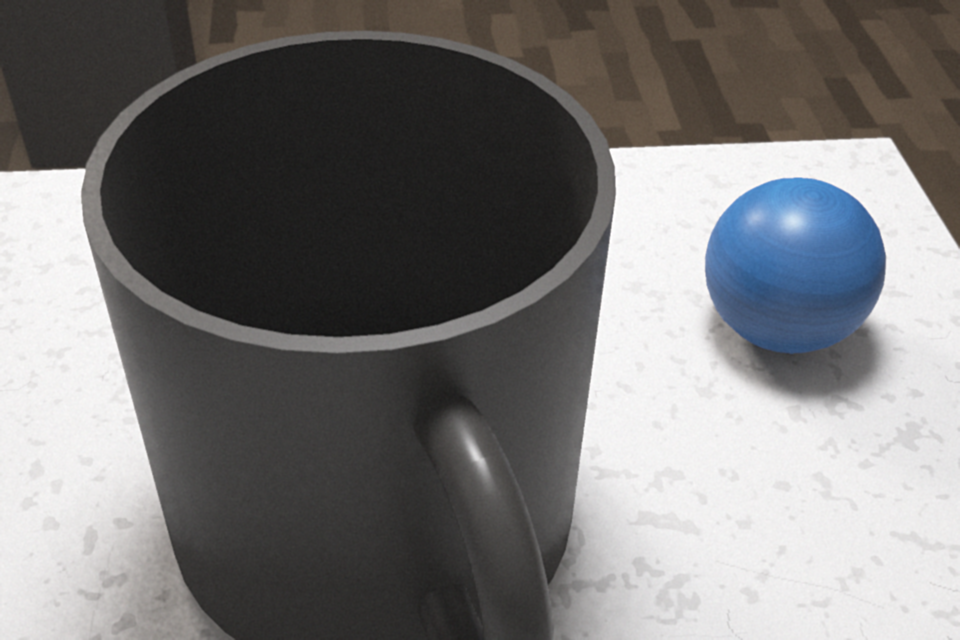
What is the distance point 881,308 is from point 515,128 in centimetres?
13.2

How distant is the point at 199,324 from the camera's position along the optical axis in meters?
0.162

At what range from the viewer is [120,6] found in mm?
1584

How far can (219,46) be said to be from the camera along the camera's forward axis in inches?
79.91

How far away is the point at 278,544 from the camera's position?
0.192 m

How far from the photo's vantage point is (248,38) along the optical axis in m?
2.052

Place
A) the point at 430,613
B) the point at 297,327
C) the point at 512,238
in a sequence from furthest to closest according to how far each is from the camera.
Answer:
the point at 297,327 > the point at 512,238 > the point at 430,613

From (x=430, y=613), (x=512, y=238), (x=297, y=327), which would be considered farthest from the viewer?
(x=297, y=327)

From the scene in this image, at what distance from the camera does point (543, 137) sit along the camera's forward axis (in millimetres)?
214

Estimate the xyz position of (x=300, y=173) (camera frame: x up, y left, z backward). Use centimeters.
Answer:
(3.0, 3.7, -23.7)

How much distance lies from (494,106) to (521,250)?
0.106 ft

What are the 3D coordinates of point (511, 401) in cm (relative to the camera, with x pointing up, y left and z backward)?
(-1.3, -0.5, -17.9)

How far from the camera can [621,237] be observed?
1.045ft

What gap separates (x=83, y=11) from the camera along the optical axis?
1.583m

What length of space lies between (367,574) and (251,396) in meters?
0.046

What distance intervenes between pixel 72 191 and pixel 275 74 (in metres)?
0.133

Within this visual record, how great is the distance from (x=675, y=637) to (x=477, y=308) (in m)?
0.083

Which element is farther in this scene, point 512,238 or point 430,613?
point 512,238

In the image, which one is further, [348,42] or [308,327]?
[308,327]

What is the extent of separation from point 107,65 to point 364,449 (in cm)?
160.7

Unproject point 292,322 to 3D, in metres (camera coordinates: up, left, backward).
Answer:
(-0.001, 0.043, -0.264)

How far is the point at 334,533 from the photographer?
188mm
